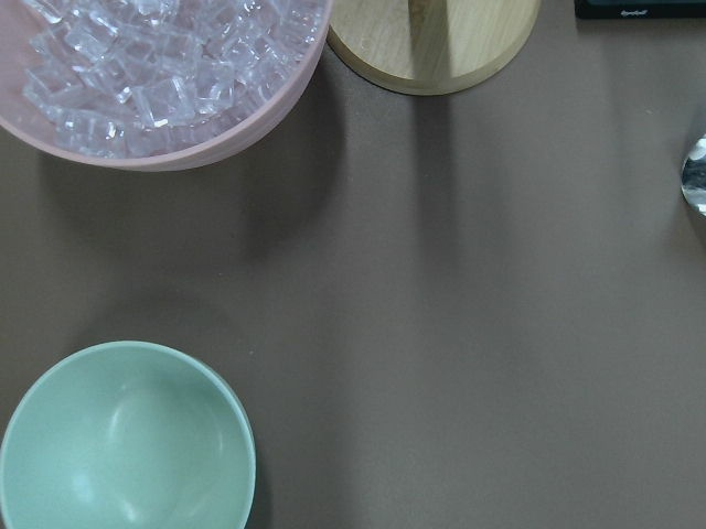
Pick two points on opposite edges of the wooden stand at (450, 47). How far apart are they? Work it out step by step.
Actual size ~ 12.4 cm
Edges: (331, 47), (521, 47)
Apparent size = 521 - 331 = 190 px
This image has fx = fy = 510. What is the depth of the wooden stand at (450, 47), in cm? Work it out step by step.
Distance = focal length * actual size / apparent size = 510 * 12.4 / 190 = 33.3 cm
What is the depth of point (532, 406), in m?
0.317
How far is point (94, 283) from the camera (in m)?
0.333
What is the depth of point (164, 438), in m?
0.322
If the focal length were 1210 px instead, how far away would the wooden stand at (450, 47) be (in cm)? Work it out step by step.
Distance = focal length * actual size / apparent size = 1210 * 12.4 / 190 = 79.0 cm
